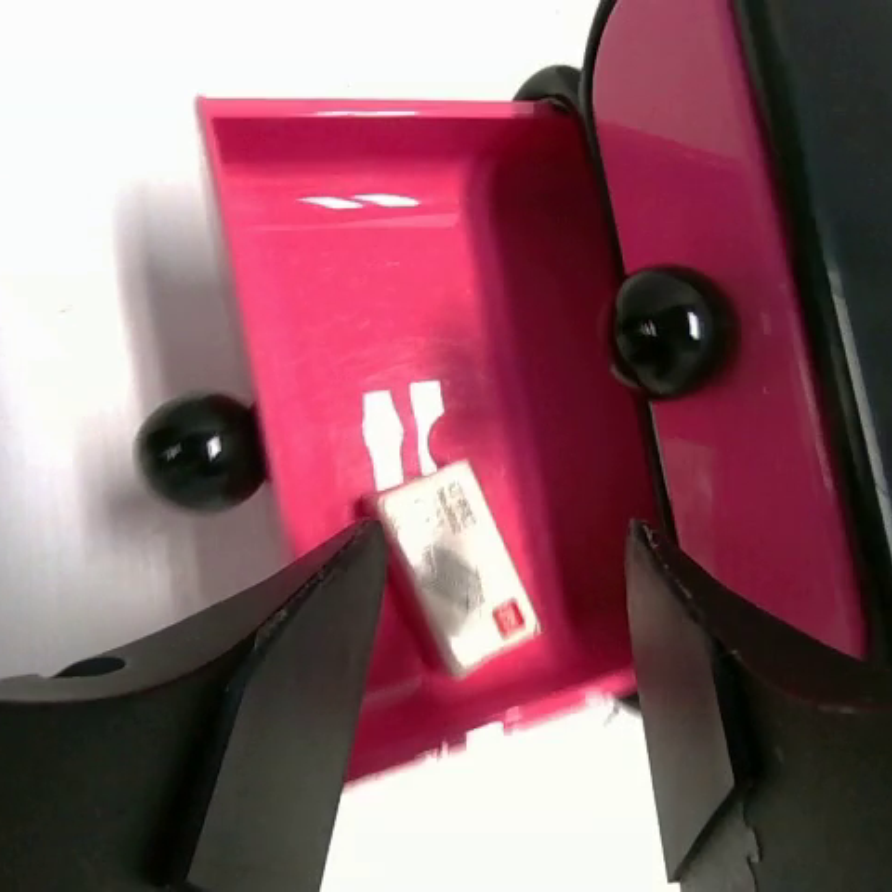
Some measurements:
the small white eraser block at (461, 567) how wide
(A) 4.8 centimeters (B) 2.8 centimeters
B
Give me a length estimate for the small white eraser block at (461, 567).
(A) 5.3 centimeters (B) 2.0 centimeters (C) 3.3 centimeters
A
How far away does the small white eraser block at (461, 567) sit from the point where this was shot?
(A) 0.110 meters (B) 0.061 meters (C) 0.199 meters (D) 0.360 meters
C
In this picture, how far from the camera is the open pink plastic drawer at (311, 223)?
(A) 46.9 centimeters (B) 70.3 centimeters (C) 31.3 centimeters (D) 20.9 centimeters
D
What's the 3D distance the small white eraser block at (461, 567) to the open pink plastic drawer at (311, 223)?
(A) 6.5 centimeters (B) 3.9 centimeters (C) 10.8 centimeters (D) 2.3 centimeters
C
